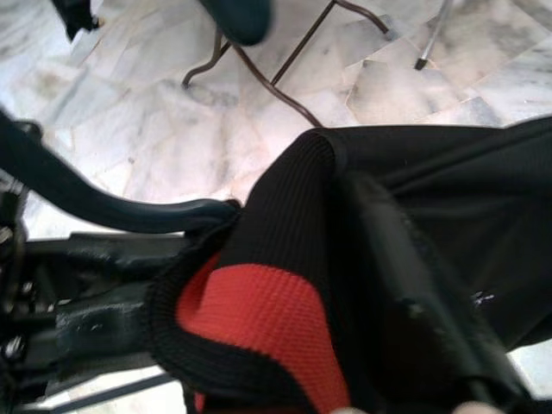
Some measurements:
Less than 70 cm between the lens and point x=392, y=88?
no
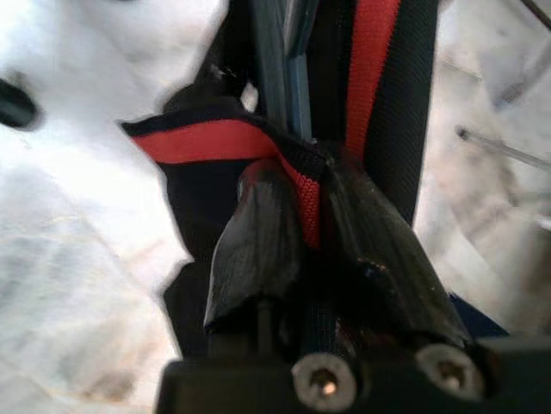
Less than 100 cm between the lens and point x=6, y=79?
yes
